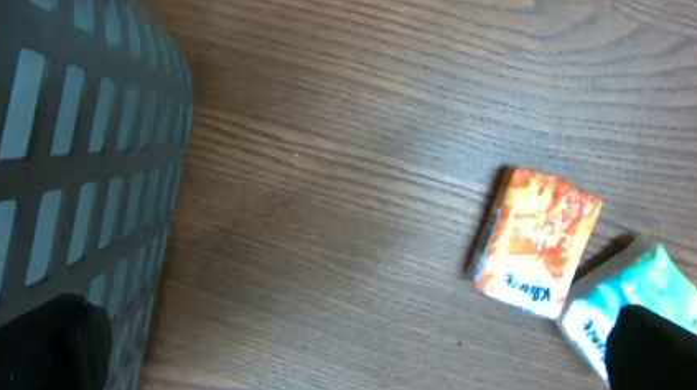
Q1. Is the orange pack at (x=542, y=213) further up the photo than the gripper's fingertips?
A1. Yes.

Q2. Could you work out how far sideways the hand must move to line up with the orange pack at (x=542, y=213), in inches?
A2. 4.3in to the right.

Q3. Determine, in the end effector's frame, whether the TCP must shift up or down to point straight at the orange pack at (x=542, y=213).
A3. Down.

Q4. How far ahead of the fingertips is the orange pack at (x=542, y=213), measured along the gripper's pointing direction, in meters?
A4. 0.184m.

